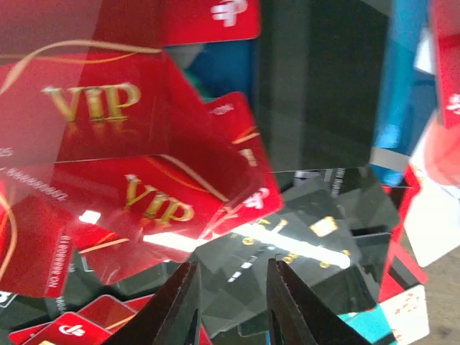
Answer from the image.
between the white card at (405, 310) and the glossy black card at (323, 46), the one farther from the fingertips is the white card.
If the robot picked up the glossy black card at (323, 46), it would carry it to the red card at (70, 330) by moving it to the left in the frame.
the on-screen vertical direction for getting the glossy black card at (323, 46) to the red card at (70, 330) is down
